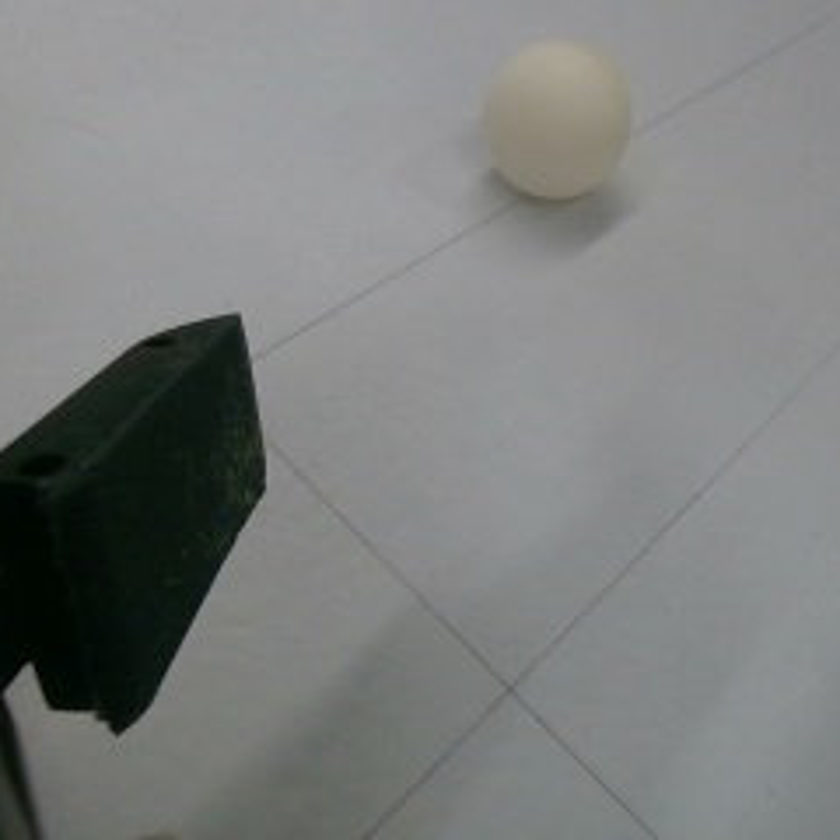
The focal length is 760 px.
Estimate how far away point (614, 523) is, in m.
0.158
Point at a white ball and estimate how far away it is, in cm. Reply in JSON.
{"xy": [561, 96], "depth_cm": 18.7}
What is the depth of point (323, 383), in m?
0.170
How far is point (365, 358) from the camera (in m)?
0.175
